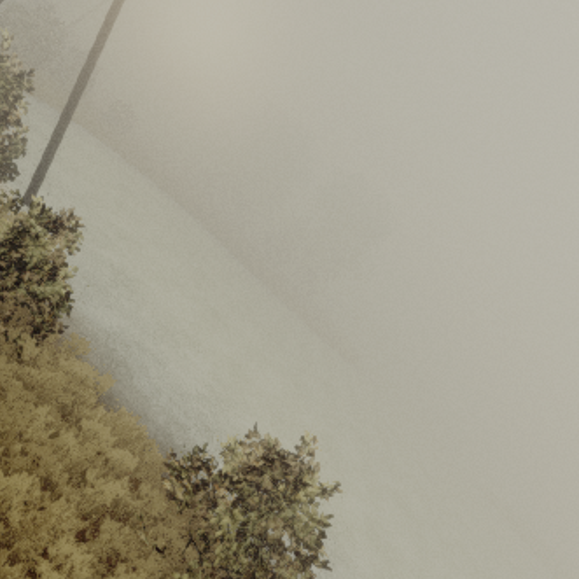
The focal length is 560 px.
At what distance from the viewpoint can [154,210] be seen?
111 ft

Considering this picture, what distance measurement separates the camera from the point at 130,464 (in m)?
7.40

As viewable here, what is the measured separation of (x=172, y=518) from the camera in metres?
7.95

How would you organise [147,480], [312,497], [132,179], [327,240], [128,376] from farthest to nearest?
1. [327,240]
2. [132,179]
3. [128,376]
4. [147,480]
5. [312,497]

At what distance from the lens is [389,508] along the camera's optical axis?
22.8 metres

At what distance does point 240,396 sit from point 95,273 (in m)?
5.97

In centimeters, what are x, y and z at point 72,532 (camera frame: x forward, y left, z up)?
(648, 259, -290)

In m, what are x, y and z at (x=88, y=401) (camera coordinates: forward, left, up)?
(9.02, 3.32, -1.85)

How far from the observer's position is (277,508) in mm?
7166

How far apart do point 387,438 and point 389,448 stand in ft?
8.52

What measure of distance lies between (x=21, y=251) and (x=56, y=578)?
4521 mm

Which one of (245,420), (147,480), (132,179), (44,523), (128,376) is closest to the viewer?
(44,523)

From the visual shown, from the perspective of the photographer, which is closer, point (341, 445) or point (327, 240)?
point (341, 445)

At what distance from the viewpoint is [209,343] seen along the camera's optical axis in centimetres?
2000

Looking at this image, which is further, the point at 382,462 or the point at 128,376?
the point at 382,462

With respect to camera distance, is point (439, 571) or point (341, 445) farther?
point (341, 445)

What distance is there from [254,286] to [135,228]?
1837 cm

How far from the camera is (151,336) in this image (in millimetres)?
15409

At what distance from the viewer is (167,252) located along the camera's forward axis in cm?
2683

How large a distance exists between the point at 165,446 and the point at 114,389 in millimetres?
1520
